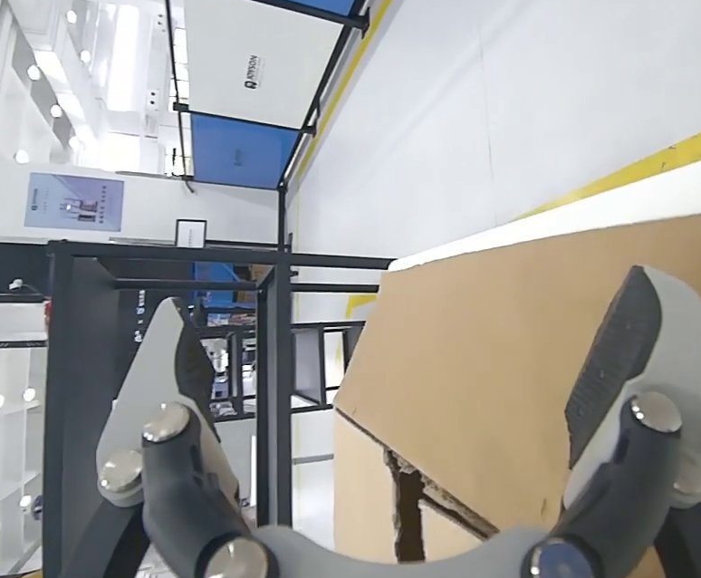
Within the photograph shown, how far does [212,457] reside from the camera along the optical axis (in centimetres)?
8.6

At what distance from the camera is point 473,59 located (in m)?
1.541

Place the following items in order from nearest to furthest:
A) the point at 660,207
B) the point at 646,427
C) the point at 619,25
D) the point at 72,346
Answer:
1. the point at 646,427
2. the point at 660,207
3. the point at 72,346
4. the point at 619,25

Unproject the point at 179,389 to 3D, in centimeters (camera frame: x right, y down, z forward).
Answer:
(-3.4, 2.0, 9.6)

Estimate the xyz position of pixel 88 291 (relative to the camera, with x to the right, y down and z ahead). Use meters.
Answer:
(-0.441, 0.005, 0.815)

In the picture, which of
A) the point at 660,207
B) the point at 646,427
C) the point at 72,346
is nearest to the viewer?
the point at 646,427

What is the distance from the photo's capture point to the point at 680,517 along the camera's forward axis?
0.232 feet

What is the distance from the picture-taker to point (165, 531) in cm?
7.3

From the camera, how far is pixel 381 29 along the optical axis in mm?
2377

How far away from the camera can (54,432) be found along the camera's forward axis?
70.6cm

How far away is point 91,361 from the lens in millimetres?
840

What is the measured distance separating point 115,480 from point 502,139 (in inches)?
59.32

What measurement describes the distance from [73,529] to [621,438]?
0.882m

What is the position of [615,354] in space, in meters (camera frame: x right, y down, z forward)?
(0.052, 0.014, 0.081)

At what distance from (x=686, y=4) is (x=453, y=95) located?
98.5cm

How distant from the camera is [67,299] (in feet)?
2.406

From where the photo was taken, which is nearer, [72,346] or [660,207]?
[660,207]

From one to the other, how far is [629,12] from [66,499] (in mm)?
1454

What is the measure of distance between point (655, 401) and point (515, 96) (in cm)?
147.7

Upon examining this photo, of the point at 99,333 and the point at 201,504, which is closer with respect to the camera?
the point at 201,504

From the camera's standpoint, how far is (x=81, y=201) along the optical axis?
11.898 ft

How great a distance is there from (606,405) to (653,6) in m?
1.183
